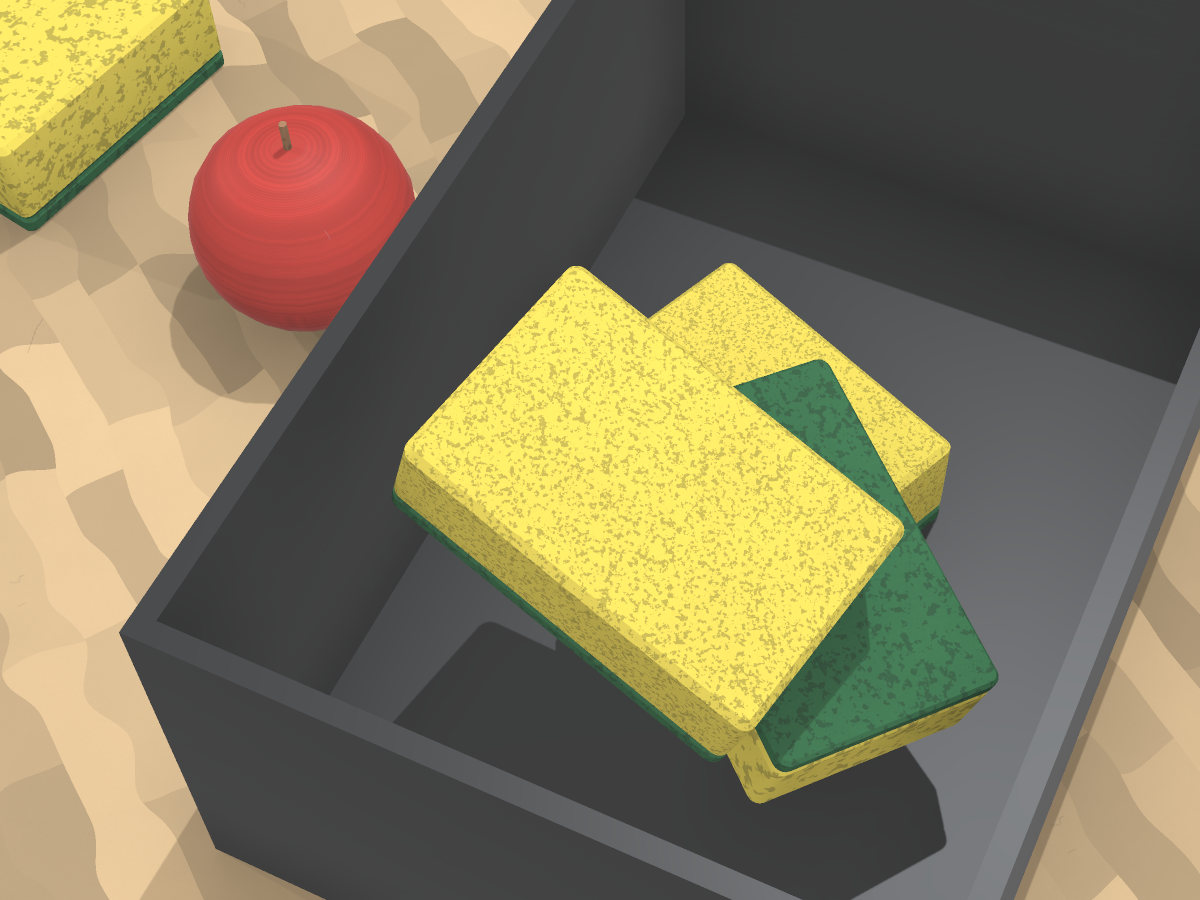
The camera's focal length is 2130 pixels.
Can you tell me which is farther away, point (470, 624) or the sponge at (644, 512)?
point (470, 624)
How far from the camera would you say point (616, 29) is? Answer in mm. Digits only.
626
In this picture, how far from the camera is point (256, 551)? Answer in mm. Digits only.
519
